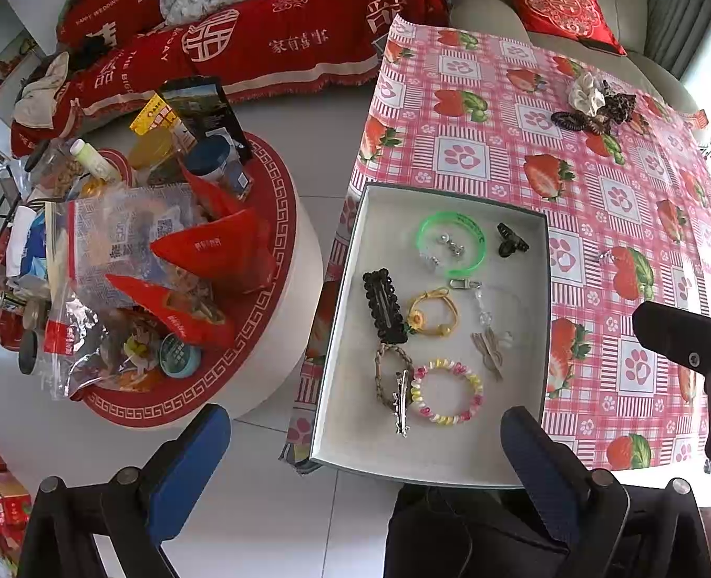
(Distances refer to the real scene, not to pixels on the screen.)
- Work out how far the spot at [542, 377] is from the spot at [112, 409].
- 79.7 centimeters.
- Work out how far the spot at [398, 298] is from the spot at [626, 382].
- 30.2 centimeters.
- Work out how far the spot at [238, 112] is from the spot at [119, 373].
- 123.4 centimeters.
- Of the spot at [119, 373] and the spot at [626, 382], which lies nearer to the camera?
- The spot at [626, 382].
